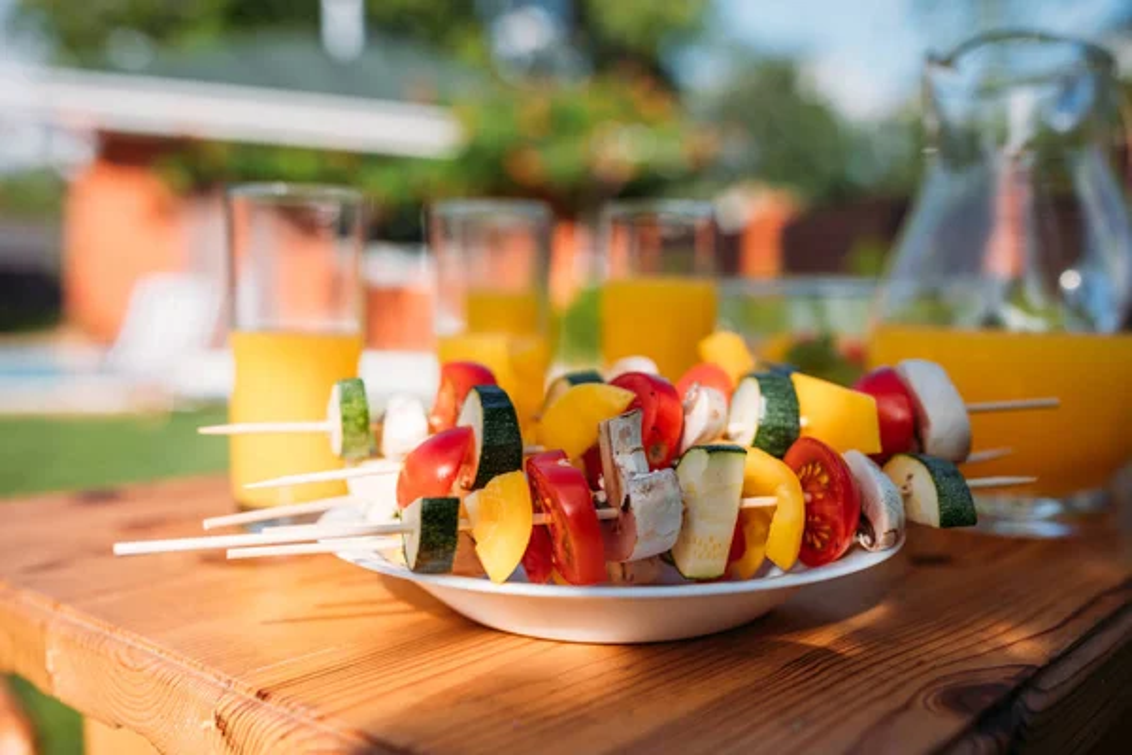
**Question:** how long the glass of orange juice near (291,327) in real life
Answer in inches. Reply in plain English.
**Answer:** Measured end to end, the glass of orange juice near (291,327) is approximately 5.9 inches.

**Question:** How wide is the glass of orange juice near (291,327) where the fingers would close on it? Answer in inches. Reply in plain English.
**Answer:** The breadth of the glass of orange juice near (291,327) is about 2.4 inches.

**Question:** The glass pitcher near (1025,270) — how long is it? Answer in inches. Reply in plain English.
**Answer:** Based on the photo, the length of the glass pitcher near (1025,270) is estimated at 10.2 inches.

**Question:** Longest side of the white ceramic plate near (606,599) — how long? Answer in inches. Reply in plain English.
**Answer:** End to end, the white ceramic plate near (606,599) spans about 7.4 inches.

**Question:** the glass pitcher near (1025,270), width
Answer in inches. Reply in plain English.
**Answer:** The width of the glass pitcher near (1025,270) is 5.0 inches.

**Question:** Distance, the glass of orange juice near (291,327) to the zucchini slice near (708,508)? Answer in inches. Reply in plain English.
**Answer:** A straight line from the glass of orange juice near (291,327) to the zucchini slice near (708,508) would be 11.1 inches long.

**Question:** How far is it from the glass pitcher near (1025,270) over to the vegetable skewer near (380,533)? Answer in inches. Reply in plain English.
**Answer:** From the glass pitcher near (1025,270) to the vegetable skewer near (380,533) it is 16.6 inches.

